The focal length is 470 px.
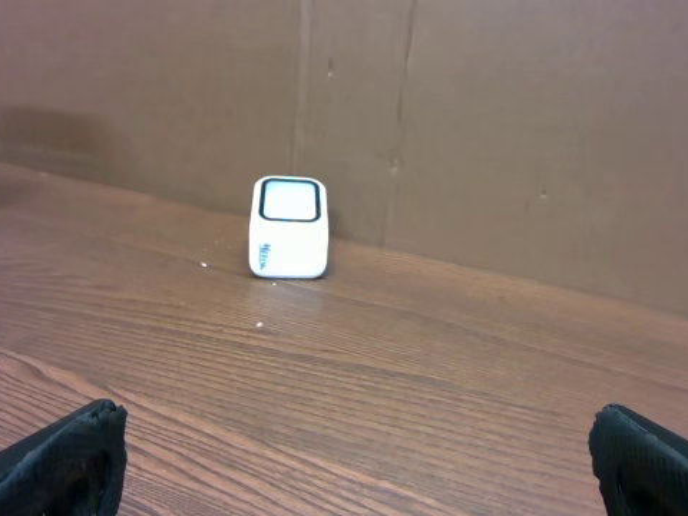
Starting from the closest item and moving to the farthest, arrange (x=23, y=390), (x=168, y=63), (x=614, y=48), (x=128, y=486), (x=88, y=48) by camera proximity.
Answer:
(x=128, y=486) < (x=23, y=390) < (x=614, y=48) < (x=168, y=63) < (x=88, y=48)

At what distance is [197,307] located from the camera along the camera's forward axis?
47.9cm

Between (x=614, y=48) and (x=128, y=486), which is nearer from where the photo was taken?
(x=128, y=486)

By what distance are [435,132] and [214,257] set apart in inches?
12.42

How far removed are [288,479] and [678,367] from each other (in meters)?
0.398

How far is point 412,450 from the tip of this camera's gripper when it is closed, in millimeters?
259

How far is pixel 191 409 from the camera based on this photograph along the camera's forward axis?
0.352 metres

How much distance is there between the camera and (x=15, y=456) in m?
0.072

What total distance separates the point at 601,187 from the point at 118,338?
1.756 ft

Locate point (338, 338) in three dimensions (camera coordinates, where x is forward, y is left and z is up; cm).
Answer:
(44.7, 0.4, -7.8)

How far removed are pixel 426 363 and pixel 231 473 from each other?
7.64 inches

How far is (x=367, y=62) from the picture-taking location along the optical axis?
577mm

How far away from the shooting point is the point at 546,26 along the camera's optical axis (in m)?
0.490

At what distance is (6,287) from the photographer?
1.593ft

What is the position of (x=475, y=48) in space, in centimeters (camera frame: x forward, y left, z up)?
(52.5, -15.2, 24.2)

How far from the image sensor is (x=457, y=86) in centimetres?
54.7

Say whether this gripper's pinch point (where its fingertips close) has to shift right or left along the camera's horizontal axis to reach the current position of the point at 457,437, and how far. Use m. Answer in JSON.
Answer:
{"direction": "right", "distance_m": 0.080}

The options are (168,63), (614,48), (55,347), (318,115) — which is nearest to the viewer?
(55,347)

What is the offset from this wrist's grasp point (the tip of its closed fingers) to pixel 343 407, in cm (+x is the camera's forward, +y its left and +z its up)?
(26.8, 0.5, -8.2)

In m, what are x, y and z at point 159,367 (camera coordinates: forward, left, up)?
(0.391, 0.151, -0.090)

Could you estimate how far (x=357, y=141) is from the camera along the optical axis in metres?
0.619

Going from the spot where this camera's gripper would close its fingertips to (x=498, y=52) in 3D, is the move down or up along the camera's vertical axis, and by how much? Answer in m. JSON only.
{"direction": "up", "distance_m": 0.269}

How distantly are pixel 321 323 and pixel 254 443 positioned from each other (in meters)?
0.161

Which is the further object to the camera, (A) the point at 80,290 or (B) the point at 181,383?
(A) the point at 80,290

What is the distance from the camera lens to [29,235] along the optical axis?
23.51 inches

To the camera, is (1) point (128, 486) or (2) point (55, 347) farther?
(2) point (55, 347)

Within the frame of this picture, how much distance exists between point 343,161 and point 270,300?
0.237m
